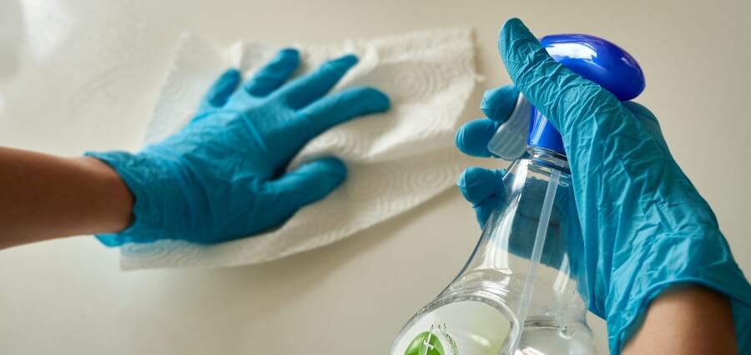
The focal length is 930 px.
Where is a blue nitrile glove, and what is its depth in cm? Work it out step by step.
Location: (239, 154)
Edges: (102, 240), (375, 89)
Size in pixels = sqrt((375 - 102)**2 + (240 - 89)**2) = 312 px
Real size ~ 20.8 cm
Distance from the camera = focal length * real size / size in pixels = 930 * 20.8 / 312 = 62.0 cm
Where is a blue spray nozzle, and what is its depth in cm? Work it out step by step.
Location: (583, 64)
Edges: (495, 153), (620, 48)
Size in pixels = sqrt((620 - 495)**2 + (153 - 48)**2) = 163 px
Real size ~ 7.8 cm
Distance from the camera = focal length * real size / size in pixels = 930 * 7.8 / 163 = 44.5 cm
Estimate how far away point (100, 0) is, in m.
0.770
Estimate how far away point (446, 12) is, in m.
0.693
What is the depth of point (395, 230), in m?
0.605
